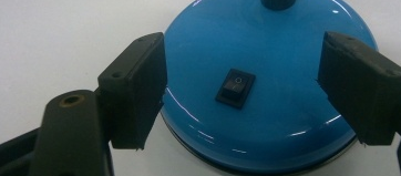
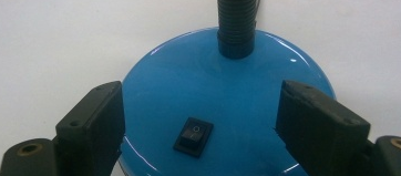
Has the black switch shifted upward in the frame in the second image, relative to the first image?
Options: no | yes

no

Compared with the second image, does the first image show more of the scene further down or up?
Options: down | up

down

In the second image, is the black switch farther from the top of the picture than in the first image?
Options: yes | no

yes

